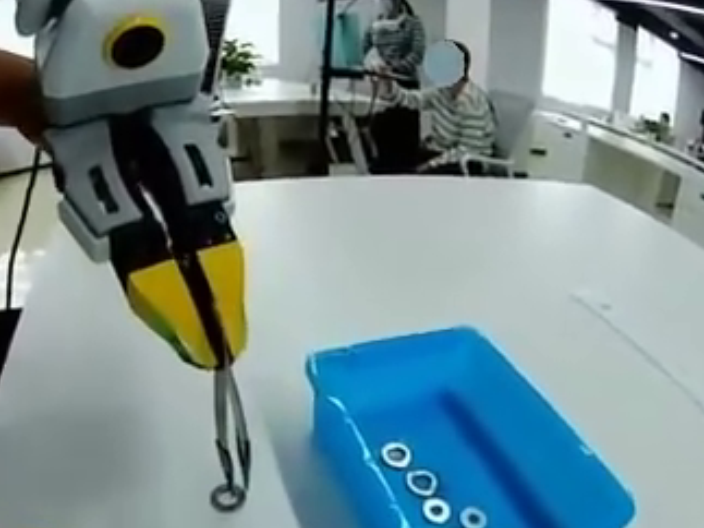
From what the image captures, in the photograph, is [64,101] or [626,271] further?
[626,271]

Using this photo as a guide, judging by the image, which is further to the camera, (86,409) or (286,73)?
(286,73)

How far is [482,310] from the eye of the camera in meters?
0.43

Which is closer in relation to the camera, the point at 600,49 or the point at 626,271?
the point at 626,271

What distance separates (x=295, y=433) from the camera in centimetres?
27.0

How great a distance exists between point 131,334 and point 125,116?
21.3 centimetres

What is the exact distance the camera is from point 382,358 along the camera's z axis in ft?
0.92

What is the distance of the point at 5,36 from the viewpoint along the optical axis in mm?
2933

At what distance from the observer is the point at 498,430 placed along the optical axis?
0.27 metres

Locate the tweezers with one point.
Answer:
(227, 426)

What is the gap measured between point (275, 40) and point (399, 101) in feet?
7.57

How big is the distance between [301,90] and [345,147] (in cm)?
52.1

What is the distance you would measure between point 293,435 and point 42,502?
0.522 feet

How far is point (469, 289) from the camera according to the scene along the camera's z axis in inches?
18.65

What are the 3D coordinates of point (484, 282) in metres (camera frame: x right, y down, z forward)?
(0.146, 0.017, 0.493)

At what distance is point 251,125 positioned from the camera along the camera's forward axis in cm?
306.4

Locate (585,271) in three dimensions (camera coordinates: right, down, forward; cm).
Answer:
(31.3, -0.1, 56.3)

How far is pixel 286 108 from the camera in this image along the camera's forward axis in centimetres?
211.4
